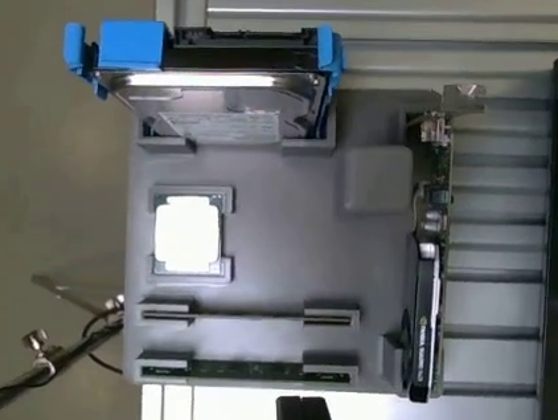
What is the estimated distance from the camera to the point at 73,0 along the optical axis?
123.9cm

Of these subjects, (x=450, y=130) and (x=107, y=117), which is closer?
(x=450, y=130)

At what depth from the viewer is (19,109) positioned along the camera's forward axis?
4.039 feet

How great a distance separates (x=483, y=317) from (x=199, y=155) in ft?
0.742

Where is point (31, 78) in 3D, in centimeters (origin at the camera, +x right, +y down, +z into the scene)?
(-59.9, -31.6, 123.4)

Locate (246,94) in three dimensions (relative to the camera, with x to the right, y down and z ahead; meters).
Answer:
(-0.014, -0.051, 0.231)

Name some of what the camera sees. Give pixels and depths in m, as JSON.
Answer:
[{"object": "expansion card", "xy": [429, 278], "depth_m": 0.281}, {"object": "hard drive", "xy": [210, 86], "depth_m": 0.223}, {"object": "grey tray", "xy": [274, 260], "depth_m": 0.359}, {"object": "ram", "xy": [247, 366], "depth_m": 0.350}]

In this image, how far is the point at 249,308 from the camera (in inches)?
14.08

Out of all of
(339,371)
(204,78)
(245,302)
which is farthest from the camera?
(245,302)

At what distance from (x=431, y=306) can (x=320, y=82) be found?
137 millimetres

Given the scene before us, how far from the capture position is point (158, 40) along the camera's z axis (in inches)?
8.31

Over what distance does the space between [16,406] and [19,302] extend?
246 millimetres

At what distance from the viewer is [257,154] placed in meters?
0.361

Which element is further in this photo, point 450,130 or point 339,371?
point 339,371

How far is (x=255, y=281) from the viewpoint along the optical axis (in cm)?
35.8

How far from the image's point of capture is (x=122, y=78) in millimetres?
221

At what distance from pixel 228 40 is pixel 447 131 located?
0.417 feet

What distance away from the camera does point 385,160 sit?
0.221 meters
